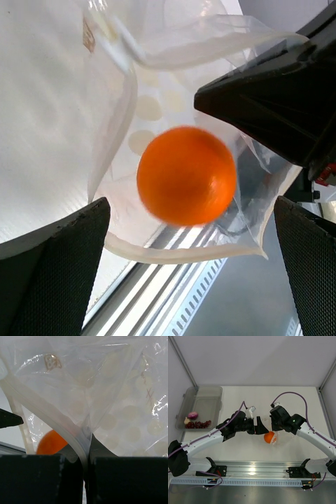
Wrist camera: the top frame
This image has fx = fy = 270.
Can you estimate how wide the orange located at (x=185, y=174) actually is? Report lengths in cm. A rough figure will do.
7 centimetres
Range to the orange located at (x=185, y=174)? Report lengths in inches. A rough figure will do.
6 inches
